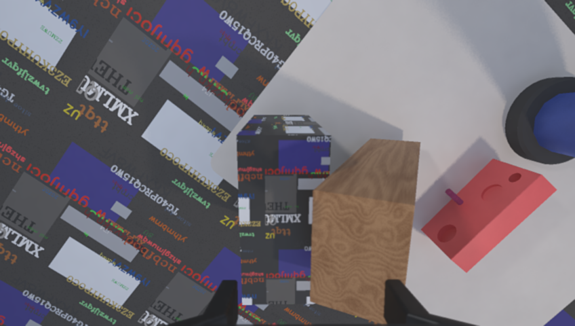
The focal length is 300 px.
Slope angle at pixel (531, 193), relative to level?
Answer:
0°
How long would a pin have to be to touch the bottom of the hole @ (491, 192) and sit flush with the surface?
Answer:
0.3 cm
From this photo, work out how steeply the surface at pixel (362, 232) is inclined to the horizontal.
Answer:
26°
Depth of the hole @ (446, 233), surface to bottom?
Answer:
0.7 cm
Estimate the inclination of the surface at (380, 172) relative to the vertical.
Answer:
0°
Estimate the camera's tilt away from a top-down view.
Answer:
14°
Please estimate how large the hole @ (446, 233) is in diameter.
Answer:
2.2 cm
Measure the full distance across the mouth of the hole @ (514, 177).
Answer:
1.2 cm
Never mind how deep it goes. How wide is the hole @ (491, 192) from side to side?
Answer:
2.1 cm
